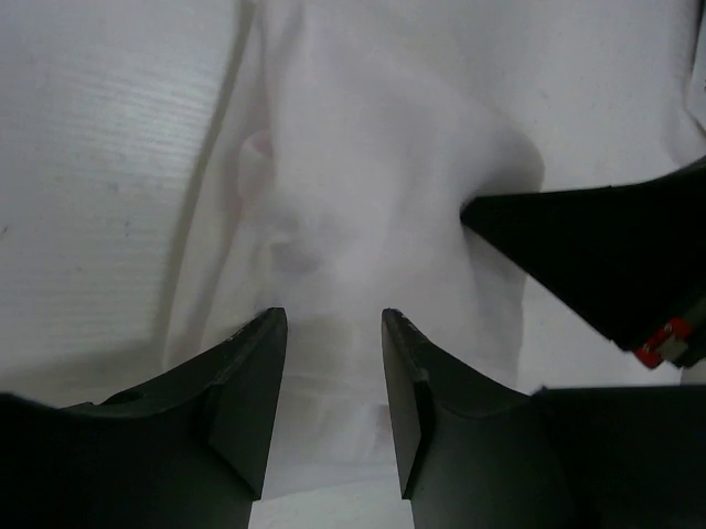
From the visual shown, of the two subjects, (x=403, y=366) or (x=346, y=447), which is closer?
(x=403, y=366)

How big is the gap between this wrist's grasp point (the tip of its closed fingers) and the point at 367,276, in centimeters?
3.7

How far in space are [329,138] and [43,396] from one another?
12.4 cm

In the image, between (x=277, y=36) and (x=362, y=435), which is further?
(x=362, y=435)

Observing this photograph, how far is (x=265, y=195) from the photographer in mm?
147

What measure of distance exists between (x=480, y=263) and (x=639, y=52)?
0.299m

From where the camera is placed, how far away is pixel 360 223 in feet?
0.570

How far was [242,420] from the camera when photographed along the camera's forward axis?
0.098m

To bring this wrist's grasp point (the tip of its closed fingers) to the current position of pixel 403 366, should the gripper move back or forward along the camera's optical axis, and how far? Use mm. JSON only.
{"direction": "back", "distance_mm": 47}

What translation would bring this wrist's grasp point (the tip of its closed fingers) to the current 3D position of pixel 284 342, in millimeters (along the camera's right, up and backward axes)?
(-17, -9, -3)

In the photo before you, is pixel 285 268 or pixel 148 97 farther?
pixel 285 268

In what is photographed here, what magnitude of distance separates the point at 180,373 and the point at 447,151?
0.518 ft

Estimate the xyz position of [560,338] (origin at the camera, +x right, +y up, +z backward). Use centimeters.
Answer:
(16.7, -5.3, -33.1)

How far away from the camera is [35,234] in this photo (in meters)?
0.111

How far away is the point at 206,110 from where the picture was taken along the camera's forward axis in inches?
5.37

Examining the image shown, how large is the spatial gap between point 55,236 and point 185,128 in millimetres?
49

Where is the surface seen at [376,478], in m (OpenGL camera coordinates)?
(0.016, -0.101, -0.208)

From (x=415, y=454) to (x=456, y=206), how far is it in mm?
143

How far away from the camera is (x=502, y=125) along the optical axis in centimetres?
23.2

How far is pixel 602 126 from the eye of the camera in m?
0.338

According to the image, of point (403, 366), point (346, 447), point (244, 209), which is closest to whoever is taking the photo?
point (403, 366)

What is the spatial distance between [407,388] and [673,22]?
52.3 centimetres

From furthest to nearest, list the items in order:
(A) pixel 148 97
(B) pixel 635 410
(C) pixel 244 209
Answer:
1. (C) pixel 244 209
2. (A) pixel 148 97
3. (B) pixel 635 410

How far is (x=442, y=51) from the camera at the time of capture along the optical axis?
20.5 cm

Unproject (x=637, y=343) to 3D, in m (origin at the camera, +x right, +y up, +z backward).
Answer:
(0.111, -0.028, -0.161)

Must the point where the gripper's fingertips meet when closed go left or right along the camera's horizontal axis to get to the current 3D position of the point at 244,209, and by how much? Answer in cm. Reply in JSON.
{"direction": "left", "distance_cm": 2.9}

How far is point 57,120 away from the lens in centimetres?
11.2
